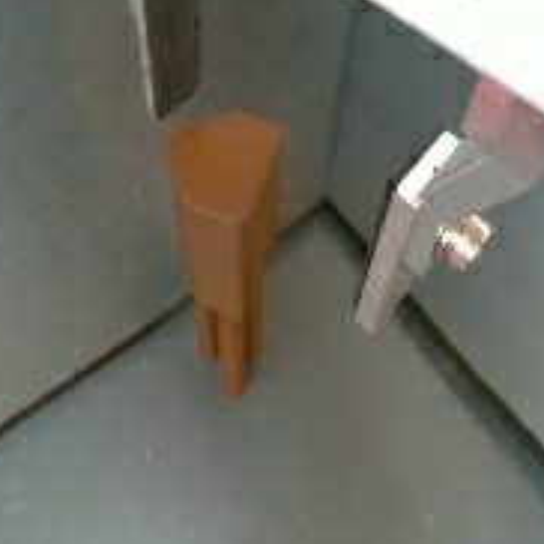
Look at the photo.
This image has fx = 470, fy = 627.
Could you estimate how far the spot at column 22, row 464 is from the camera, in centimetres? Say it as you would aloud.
twenty-one centimetres
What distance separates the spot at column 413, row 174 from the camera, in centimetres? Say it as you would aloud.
eleven centimetres
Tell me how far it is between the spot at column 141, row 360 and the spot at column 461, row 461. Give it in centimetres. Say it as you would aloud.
sixteen centimetres
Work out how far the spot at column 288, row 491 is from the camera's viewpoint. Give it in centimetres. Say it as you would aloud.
twenty-one centimetres
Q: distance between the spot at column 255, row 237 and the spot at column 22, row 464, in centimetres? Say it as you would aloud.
fourteen centimetres
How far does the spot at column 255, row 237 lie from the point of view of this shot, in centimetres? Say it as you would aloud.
sixteen centimetres
